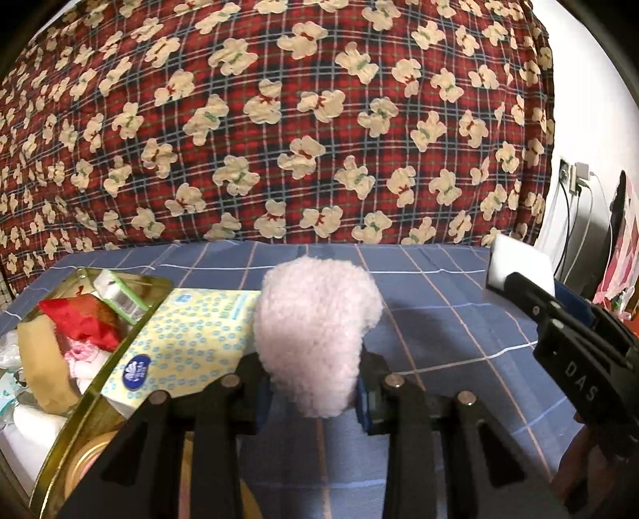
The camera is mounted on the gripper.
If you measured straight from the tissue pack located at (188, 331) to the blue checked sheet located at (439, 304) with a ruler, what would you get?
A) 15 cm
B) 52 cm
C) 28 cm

C

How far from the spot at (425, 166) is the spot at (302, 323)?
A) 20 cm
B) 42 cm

B

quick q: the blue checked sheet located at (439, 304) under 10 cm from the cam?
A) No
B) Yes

A

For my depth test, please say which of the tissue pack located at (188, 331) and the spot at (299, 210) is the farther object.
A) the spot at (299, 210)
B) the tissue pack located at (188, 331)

A

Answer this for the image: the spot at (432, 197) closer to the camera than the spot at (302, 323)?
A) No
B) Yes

A

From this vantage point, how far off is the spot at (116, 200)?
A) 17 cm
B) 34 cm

B

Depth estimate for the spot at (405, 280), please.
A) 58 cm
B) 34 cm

B

